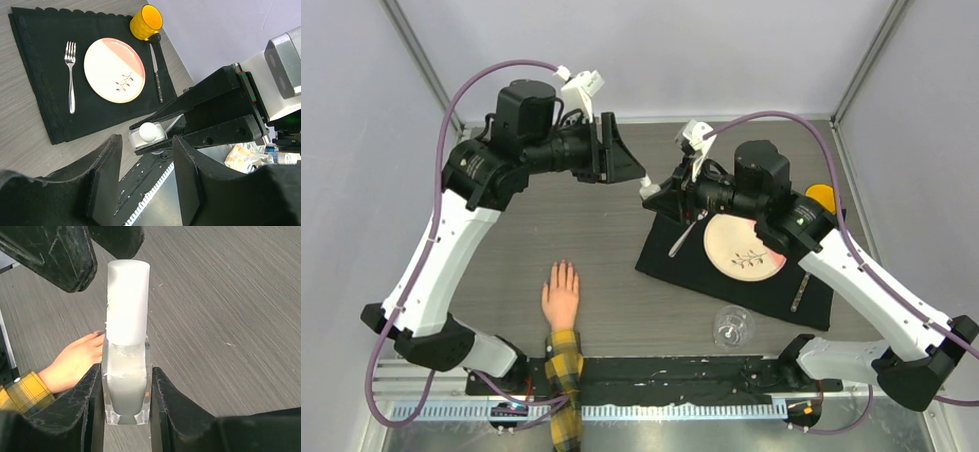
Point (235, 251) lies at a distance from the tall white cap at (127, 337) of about 0.573m.
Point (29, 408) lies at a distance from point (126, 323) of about 0.429m.
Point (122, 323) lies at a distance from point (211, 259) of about 0.551m.
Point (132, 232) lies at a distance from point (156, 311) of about 0.454m.
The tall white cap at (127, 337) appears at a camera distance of 0.113m.
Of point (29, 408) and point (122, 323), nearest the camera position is point (122, 323).
